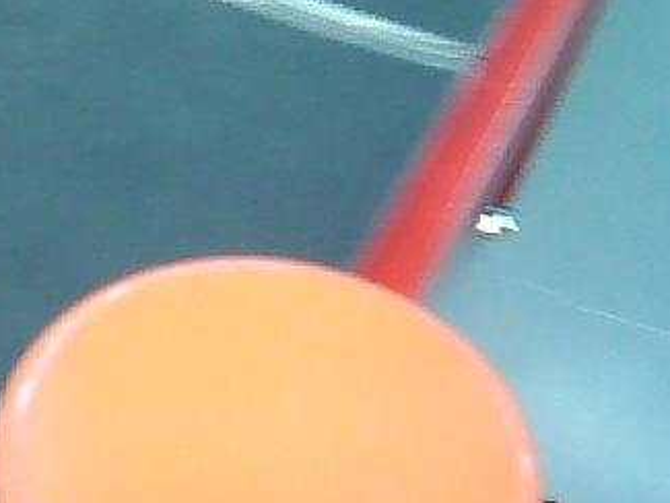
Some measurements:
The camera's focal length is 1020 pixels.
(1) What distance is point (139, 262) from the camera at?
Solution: 50.4 centimeters
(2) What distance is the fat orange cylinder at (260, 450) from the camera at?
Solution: 9.0 centimeters
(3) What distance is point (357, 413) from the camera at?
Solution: 9.4 centimeters
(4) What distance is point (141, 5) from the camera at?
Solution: 66.9 centimeters
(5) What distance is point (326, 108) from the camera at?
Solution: 60.4 centimeters
